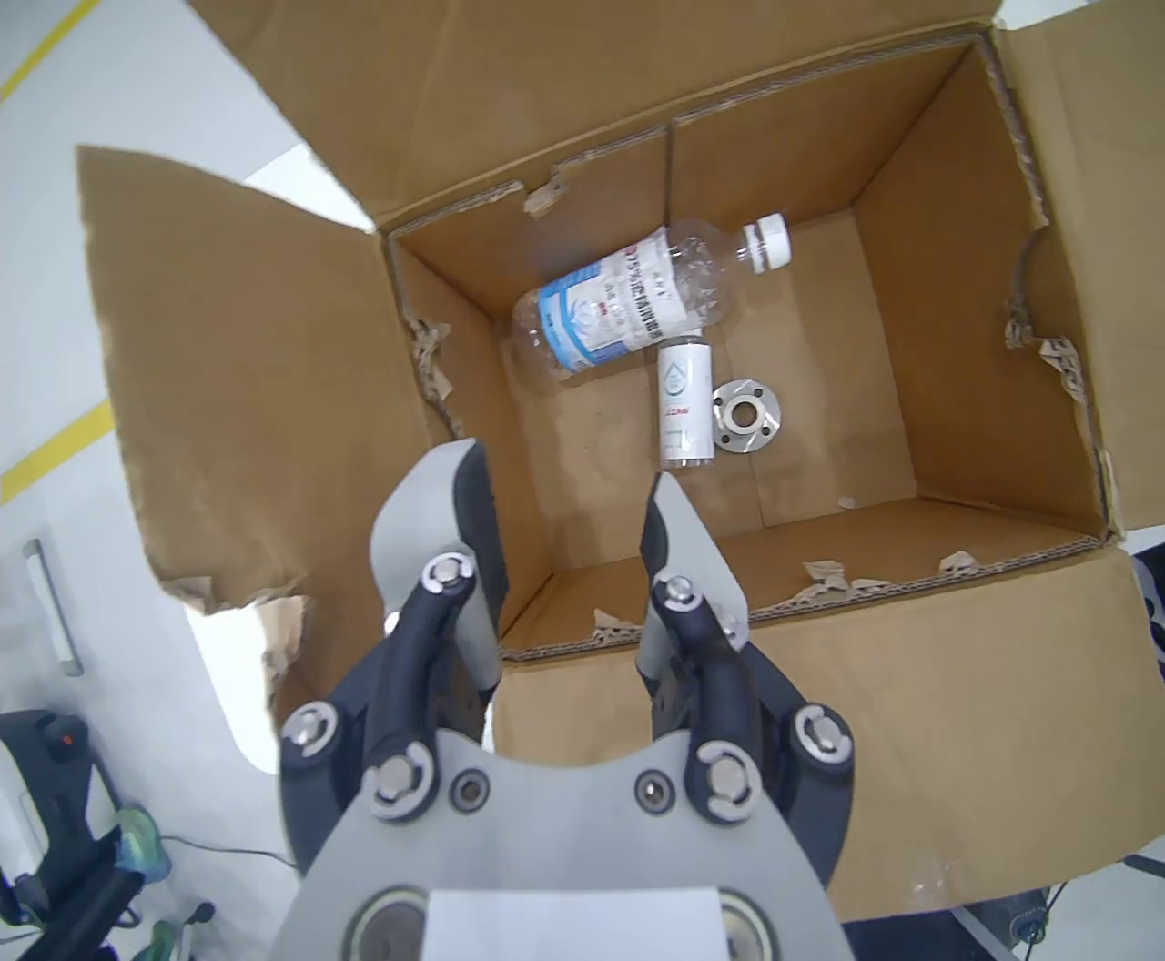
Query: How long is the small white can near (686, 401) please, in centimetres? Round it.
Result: Around 9 cm.
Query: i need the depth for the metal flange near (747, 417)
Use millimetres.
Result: Around 321 mm.
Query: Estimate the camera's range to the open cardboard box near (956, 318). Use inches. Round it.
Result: Around 9 in.
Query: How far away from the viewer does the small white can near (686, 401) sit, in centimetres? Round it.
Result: Around 30 cm.
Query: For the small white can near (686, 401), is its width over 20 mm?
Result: Yes.
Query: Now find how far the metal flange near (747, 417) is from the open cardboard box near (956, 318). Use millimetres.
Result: Around 131 mm.
